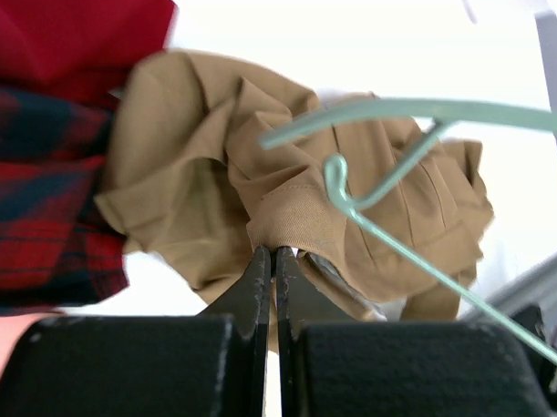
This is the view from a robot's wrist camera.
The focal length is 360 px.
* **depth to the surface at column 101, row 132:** 234mm.
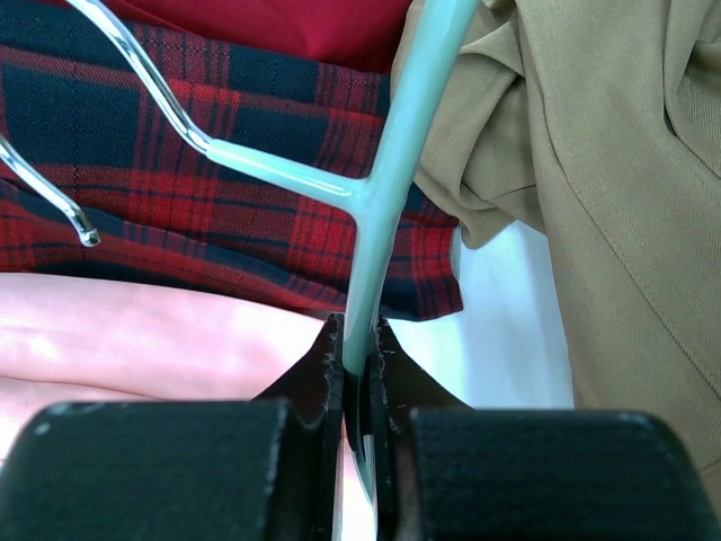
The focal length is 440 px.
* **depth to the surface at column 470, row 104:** 218mm.
